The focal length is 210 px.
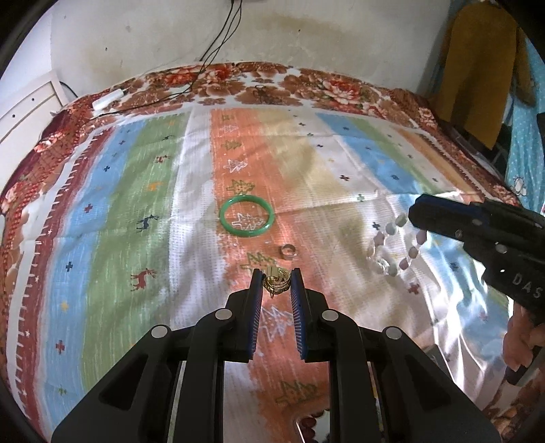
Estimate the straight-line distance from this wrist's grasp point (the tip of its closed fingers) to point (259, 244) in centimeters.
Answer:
13.2

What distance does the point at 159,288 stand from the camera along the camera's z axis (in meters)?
0.20

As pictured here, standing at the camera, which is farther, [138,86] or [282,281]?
[138,86]

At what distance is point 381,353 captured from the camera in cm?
5.9

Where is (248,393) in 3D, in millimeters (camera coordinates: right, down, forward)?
(-26, 155, 145)

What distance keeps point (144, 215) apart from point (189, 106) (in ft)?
1.46

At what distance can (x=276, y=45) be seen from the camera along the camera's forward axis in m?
0.68

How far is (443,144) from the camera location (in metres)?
0.72

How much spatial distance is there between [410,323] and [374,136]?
21.52 inches

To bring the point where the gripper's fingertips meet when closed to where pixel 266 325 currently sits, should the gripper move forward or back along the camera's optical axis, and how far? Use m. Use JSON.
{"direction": "forward", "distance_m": 0.065}

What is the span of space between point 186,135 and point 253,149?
164 mm

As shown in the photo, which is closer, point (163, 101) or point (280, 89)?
point (163, 101)

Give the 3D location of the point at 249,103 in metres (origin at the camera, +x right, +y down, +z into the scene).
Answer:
(-0.085, -0.381, 0.576)

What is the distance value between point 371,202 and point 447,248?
188 mm

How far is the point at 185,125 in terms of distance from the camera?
437 mm

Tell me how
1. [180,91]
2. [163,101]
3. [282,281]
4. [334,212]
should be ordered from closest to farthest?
[282,281] < [334,212] < [163,101] < [180,91]

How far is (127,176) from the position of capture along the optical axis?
0.31 metres

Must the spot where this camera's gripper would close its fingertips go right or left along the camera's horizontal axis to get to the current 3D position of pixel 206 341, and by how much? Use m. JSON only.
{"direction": "left", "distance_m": 0.024}

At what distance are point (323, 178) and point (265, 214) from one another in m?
0.14

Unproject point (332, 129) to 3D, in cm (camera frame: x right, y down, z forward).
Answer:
(15.4, -26.3, 51.9)

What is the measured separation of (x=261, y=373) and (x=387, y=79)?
1366 mm

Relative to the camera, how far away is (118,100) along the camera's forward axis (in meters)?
0.53

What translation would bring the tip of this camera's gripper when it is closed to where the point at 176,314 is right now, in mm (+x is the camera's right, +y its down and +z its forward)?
(-102, 57, 53)

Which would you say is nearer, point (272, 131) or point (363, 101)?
point (272, 131)

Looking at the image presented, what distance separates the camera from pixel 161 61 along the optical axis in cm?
59.5

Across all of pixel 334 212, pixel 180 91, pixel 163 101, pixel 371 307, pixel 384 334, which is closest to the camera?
pixel 384 334

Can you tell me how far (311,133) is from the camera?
0.48 metres
